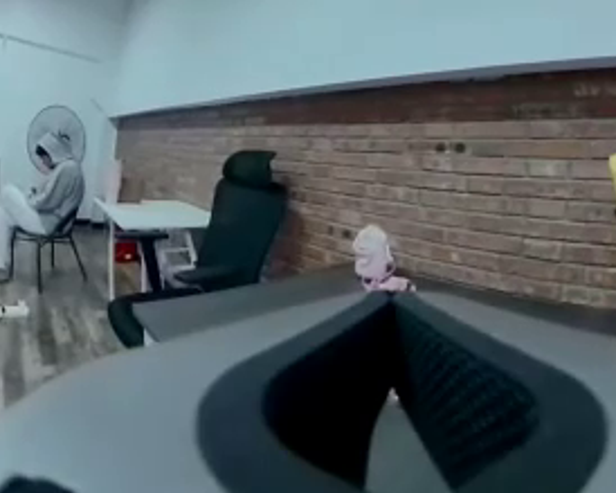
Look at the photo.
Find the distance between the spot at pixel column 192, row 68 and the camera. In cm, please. 209.9 cm.
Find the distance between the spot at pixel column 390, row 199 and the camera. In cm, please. 120.2 cm.
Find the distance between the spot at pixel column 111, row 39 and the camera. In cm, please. 348.1 cm.
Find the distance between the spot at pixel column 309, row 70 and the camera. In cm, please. 125.9 cm.
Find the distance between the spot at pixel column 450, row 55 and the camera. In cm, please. 81.1 cm.
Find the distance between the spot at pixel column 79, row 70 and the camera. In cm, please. 342.7 cm.
